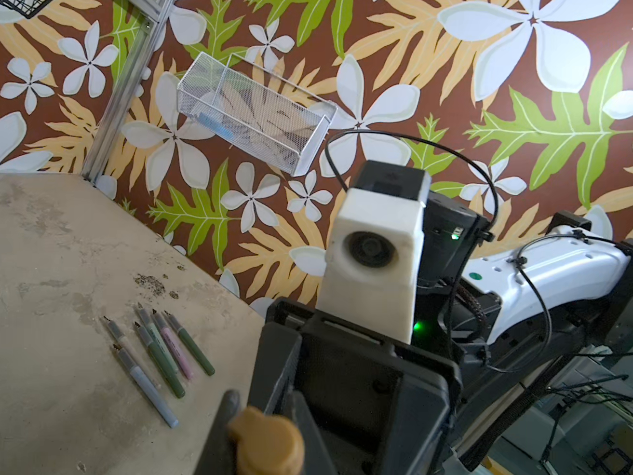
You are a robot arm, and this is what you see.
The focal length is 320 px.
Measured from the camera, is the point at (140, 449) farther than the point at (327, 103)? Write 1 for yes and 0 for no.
0
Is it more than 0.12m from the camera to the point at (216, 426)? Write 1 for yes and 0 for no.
0
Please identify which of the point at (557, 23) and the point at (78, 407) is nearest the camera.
The point at (78, 407)
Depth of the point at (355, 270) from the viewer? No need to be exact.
Roughly 0.16m
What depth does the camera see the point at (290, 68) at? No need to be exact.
Roughly 0.66m
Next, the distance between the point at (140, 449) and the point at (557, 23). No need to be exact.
Roughly 0.85m
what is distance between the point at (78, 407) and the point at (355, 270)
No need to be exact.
Roughly 0.33m
